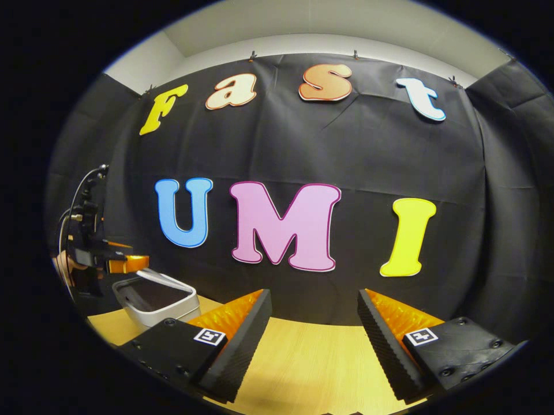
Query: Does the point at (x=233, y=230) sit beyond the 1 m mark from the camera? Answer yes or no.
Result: No
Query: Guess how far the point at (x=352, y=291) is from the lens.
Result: Approximately 51.7 cm
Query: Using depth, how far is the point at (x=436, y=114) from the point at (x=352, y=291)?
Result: Approximately 79.4 cm
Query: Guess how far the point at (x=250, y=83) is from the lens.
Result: Approximately 57.9 cm
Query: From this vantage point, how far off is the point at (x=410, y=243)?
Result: Approximately 44.7 cm
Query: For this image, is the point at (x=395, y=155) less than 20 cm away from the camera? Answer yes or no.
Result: No
